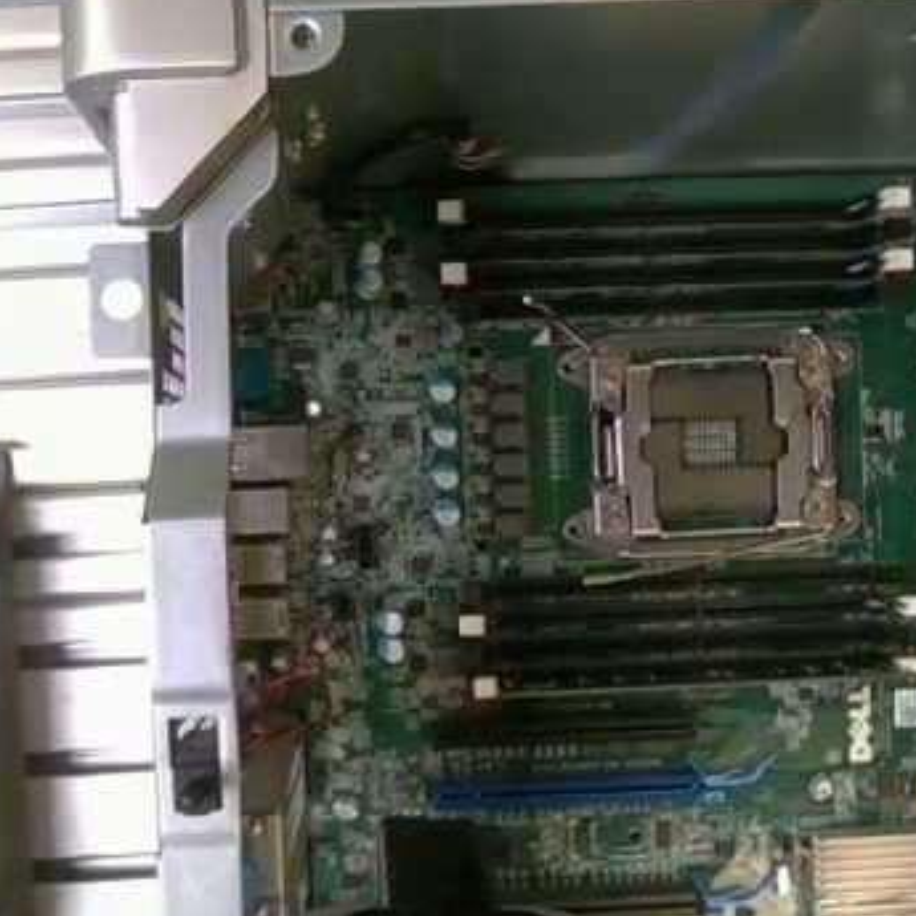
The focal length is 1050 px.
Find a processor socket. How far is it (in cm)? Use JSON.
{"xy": [710, 423], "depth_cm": 35.5}
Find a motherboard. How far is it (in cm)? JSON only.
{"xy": [675, 516], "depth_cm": 35.5}
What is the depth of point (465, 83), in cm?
26.6
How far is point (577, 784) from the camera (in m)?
0.36
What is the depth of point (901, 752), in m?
0.36
